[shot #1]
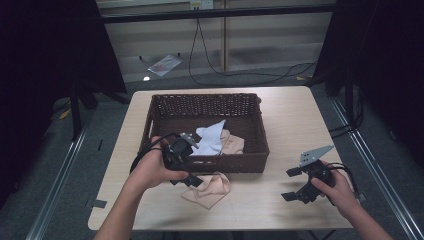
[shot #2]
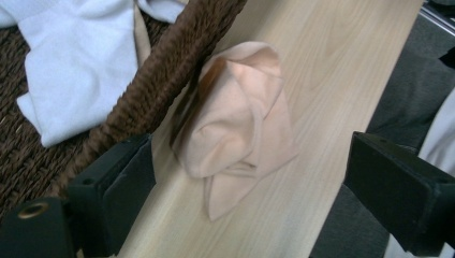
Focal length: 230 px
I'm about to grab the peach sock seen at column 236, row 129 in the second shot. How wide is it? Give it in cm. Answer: 11.6
